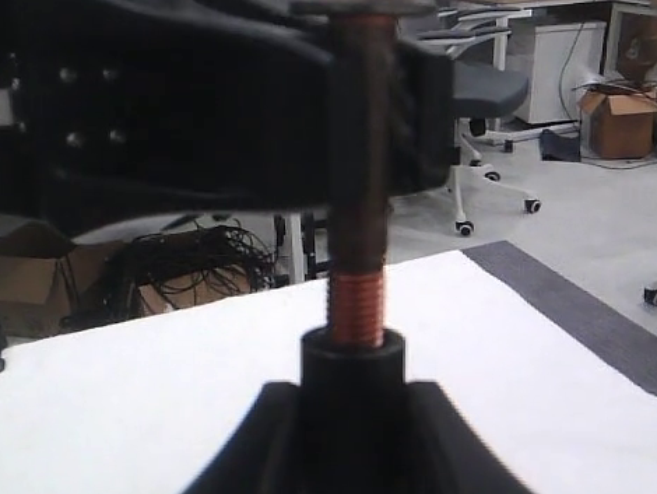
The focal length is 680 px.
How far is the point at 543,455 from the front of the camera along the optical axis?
1.717ft

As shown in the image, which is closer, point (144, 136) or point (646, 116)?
point (144, 136)

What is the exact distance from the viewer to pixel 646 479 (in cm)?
49.5

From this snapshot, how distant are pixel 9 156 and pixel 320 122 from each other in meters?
0.08

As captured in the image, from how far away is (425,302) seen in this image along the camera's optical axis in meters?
0.75

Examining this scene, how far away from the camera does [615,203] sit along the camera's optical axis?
112.35 inches

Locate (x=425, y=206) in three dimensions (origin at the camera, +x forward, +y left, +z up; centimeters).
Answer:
(295.6, -42.2, 17.6)

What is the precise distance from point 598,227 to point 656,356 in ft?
7.04

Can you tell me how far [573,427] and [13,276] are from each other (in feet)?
6.09

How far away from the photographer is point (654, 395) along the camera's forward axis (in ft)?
1.93

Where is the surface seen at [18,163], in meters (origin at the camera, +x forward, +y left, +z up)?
(0.143, 0.063, 0.017)

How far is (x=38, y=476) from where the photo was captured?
0.54 meters

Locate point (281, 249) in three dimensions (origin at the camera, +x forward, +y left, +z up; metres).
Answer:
(2.468, 0.168, -0.010)

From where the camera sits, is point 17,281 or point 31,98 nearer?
point 31,98

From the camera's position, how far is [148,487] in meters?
0.52

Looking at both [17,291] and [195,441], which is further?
[17,291]

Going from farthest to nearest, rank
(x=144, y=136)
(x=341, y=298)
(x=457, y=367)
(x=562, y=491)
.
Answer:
(x=457, y=367) → (x=562, y=491) → (x=144, y=136) → (x=341, y=298)

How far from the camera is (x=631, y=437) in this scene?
0.54 meters

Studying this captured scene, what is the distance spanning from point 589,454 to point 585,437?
0.02m

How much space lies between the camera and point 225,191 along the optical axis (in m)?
0.12

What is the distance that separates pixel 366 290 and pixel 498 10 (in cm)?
340.2

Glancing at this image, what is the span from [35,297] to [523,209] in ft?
6.17

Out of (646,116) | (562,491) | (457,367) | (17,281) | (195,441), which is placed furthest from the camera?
(646,116)
